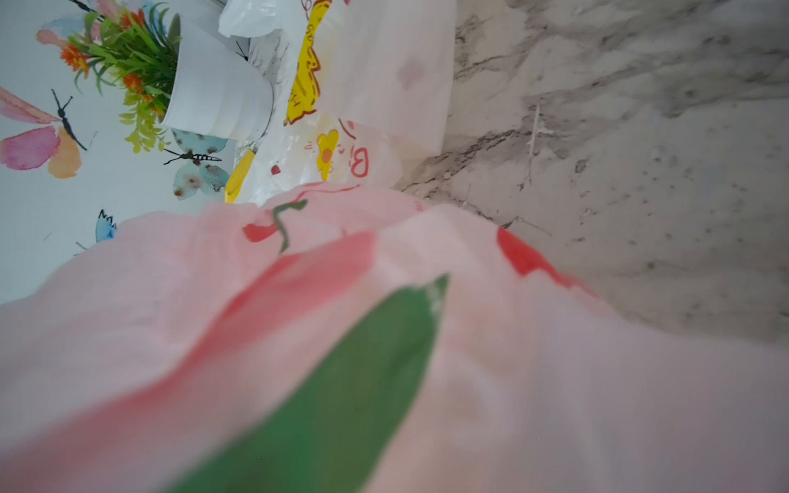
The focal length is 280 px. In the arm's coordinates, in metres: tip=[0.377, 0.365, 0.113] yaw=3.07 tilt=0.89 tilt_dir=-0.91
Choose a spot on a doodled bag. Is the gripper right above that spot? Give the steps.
Doodled bag: at (383, 77)
Where the gripper would land: (501, 353)
Error right in the picture ~ -0.034 m
Error up in the picture ~ 0.149 m
Picture right, in the arm's axes = (cos(yaw), sin(yaw)) = (cos(3.07), sin(3.07)) = (-0.997, 0.072)
Picture up, in the arm's axes = (-sin(yaw), cos(yaw)) = (-0.072, -0.997)
Move = error right * picture right + error up * picture up = -0.034 * (-0.997, 0.072) + 0.149 * (-0.072, -0.997) = (0.023, -0.151) m
Target = tip + move = (0.377, 0.365) + (0.023, -0.151) = (0.400, 0.214) m
Length of the move = sqrt(0.023**2 + (-0.151)**2) = 0.153 m
Lined up (within 0.02 m)? 0.153 >= 0.02, so no
